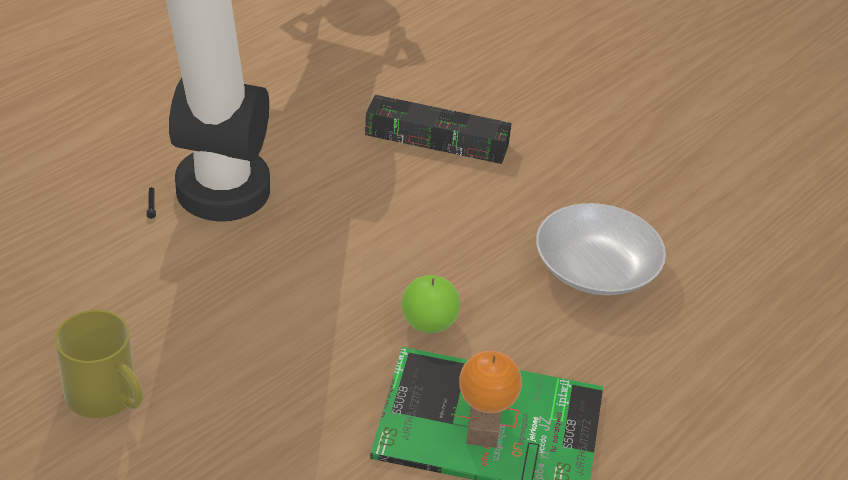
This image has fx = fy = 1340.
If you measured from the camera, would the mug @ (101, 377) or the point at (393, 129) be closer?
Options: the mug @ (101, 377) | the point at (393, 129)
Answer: the mug @ (101, 377)
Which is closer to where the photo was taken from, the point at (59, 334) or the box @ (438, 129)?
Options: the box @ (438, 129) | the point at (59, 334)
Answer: the point at (59, 334)
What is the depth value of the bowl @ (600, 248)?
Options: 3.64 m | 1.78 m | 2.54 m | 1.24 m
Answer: 1.78 m
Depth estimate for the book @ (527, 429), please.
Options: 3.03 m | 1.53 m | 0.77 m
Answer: 1.53 m
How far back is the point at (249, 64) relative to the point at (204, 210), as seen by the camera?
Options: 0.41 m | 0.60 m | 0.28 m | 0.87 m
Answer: 0.28 m
